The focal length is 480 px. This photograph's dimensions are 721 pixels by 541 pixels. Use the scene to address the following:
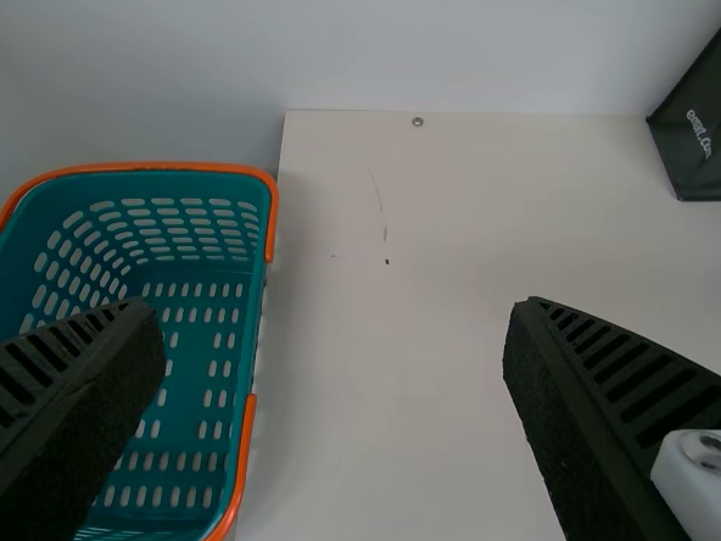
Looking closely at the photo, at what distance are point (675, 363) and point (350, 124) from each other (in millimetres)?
559

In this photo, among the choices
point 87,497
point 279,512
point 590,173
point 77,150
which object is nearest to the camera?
point 87,497

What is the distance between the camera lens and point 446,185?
55.5 cm

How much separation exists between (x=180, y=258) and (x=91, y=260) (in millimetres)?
108

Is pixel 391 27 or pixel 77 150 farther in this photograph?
pixel 77 150

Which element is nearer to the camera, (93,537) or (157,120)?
(93,537)

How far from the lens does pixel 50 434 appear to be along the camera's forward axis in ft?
0.24

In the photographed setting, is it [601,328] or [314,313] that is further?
[314,313]

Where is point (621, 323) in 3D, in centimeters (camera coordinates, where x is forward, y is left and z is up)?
(47.4, -26.5, -5.4)

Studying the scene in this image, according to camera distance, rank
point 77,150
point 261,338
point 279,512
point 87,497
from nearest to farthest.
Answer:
point 87,497 → point 279,512 → point 261,338 → point 77,150

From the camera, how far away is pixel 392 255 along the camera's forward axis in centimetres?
51.1

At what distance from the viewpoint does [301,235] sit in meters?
0.52

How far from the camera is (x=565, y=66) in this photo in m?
0.55

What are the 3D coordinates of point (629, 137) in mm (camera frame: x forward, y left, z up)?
(593, -341, 170)

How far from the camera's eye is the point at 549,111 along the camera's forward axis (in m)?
0.61

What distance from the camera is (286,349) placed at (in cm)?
46.1

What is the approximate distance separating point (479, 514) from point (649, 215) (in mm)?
383

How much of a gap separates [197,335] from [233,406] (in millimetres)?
106

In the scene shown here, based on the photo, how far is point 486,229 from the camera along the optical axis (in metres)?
0.53

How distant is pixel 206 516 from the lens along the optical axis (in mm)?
517

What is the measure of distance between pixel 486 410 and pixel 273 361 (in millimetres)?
204

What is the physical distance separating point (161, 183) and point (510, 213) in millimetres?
394

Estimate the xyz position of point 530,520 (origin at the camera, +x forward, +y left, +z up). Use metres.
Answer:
(0.391, -0.142, -0.209)
